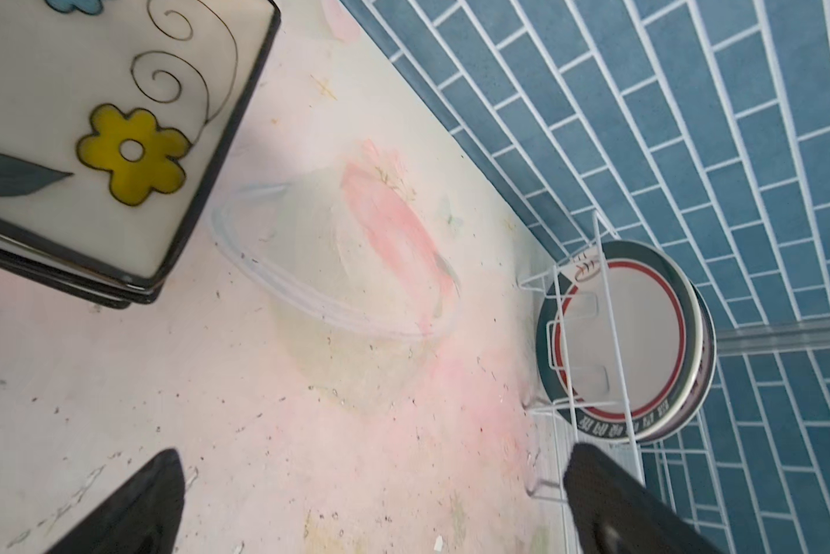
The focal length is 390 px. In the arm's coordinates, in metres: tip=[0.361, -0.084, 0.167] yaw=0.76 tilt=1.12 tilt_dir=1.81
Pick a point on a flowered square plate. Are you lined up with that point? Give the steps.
Flowered square plate: at (52, 34)
Where the gripper would land if lowered vertically: (151, 437)
Error right in the picture ≈ -0.088 m
Error up in the picture ≈ 0.161 m
Picture right, in the arm's axes = (cos(yaw), sin(yaw)) = (cos(0.76), sin(0.76)) = (0.725, 0.689)
Picture up, in the arm's axes = (-sin(yaw), cos(yaw)) = (-0.689, 0.725)
Move = error right · picture right + error up · picture up = -0.088 · (0.725, 0.689) + 0.161 · (-0.689, 0.725) = (-0.175, 0.056) m
New position = tip + move = (0.361, -0.084) + (-0.175, 0.056) = (0.186, -0.028) m
Length of the move = √((-0.175)² + 0.056²) = 0.184 m
Lined up (within 0.02 m)? 0.184 ≥ 0.02, so no
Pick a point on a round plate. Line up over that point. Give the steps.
Round plate: at (655, 304)
Where the gripper would land if lowered vertically: (151, 437)
Error right in the picture ≈ 0.384 m
Error up in the picture ≈ 0.102 m
Picture right, in the arm's axes = (cos(yaw), sin(yaw)) = (cos(0.76), sin(0.76)) = (0.725, 0.689)
Picture up, in the arm's axes = (-sin(yaw), cos(yaw)) = (-0.689, 0.725)
Move = error right · picture right + error up · picture up = 0.384 · (0.725, 0.689) + 0.102 · (-0.689, 0.725) = (0.208, 0.339) m
New position = tip + move = (0.361, -0.084) + (0.208, 0.339) = (0.569, 0.255) m
Length of the move = √(0.208² + 0.339²) = 0.398 m
Lined up before the move (within 0.02 m)? 0.398 ≥ 0.02, so no
